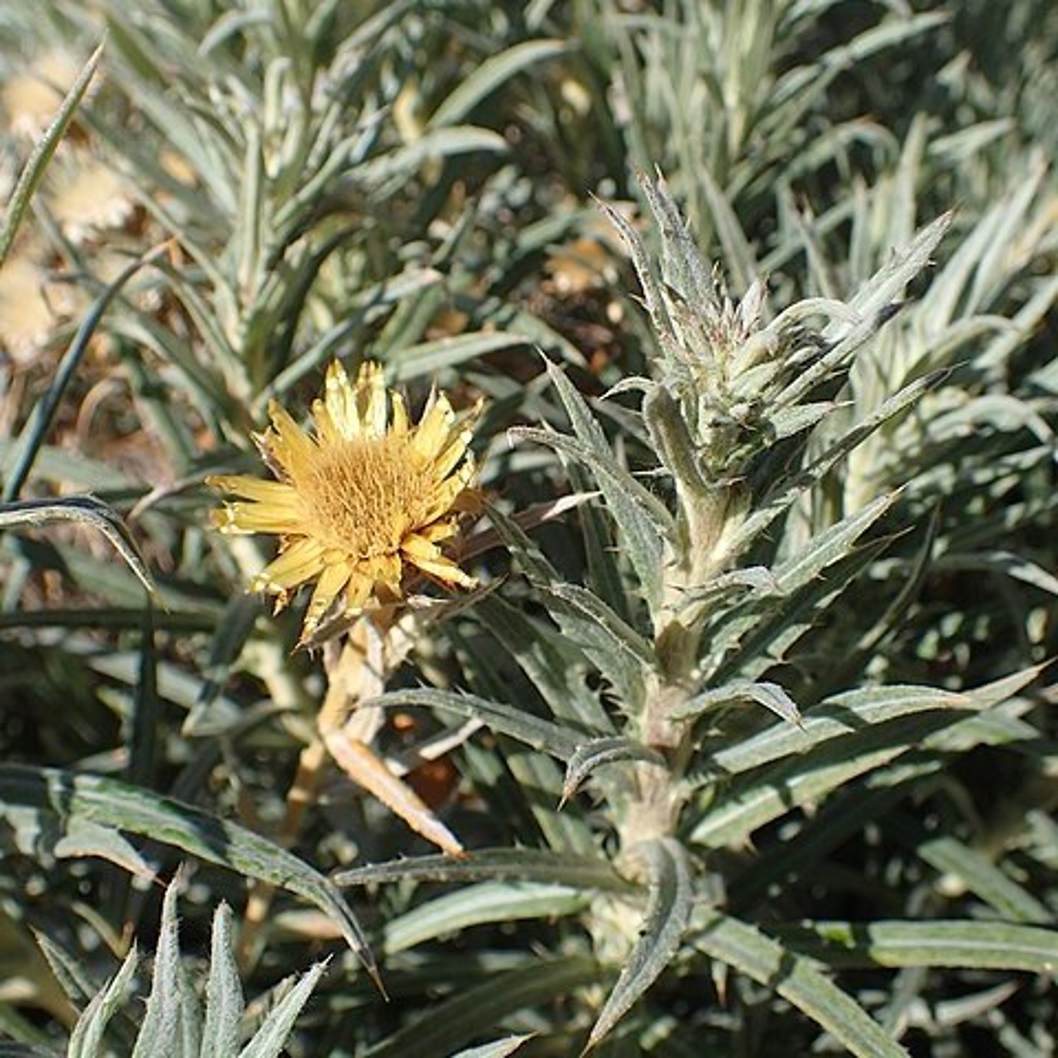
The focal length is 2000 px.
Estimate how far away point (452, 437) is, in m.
0.272
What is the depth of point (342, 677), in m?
0.285
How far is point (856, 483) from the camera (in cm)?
31.8
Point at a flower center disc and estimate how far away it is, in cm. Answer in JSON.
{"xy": [364, 494], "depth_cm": 26.0}
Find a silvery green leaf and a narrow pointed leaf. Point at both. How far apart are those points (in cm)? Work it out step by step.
Silvery green leaf: pixel (862, 754), depth ~ 28.1 cm
Narrow pointed leaf: pixel (494, 869), depth ~ 27.1 cm
Offset in the image plane ~ 5.4 cm
Depth offset = 28.1 - 27.1 = 1.0 cm
Distance = sqrt(offset in the image plane**2 + depth offset**2) = sqrt(5.4**2 + 1.0**2) = 5.5 cm
